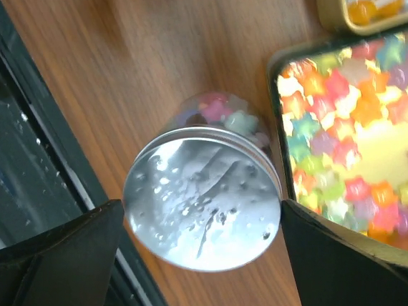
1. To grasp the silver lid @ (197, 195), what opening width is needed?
Close to 8.3 centimeters.
